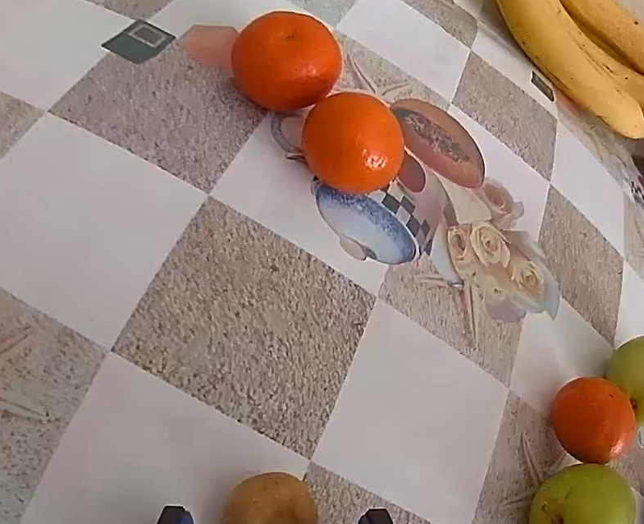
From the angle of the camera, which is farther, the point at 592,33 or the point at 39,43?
the point at 592,33

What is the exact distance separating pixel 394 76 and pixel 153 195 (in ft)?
0.433

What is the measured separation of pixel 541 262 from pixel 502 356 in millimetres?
60

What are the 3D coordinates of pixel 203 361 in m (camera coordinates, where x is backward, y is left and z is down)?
(-0.136, 0.033, 0.028)

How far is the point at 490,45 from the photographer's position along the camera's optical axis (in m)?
0.283

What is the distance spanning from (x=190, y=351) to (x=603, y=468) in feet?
0.492

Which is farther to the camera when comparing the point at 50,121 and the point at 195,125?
the point at 195,125

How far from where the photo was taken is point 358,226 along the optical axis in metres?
0.180

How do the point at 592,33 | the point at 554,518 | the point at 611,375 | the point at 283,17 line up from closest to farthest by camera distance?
the point at 554,518 → the point at 283,17 → the point at 611,375 → the point at 592,33

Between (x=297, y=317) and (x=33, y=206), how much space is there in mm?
89

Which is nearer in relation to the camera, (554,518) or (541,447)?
(554,518)

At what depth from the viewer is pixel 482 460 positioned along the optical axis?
6.44 inches

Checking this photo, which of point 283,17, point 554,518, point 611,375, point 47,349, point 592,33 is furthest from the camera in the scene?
point 592,33

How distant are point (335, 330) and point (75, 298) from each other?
0.262 feet

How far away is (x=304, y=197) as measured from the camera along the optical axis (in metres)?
0.176

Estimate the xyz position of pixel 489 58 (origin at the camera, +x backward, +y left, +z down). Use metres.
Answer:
(-0.274, -0.100, -0.126)

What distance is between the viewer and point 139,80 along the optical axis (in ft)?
0.557

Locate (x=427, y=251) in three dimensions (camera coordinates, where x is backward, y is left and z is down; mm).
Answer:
(-190, -40, -5)

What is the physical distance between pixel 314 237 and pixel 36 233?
3.50 inches

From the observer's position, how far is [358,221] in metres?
0.181

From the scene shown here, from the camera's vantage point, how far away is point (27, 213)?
13.3cm

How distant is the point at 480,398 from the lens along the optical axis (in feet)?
0.569

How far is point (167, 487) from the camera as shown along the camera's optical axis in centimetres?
11.7
